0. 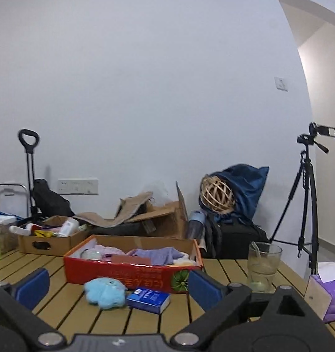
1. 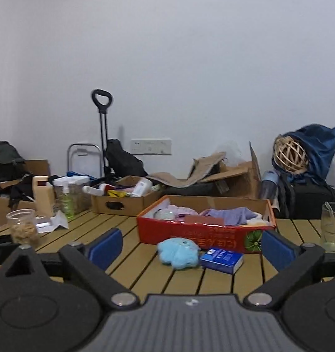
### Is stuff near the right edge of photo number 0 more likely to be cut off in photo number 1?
Yes

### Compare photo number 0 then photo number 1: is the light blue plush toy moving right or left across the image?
Right

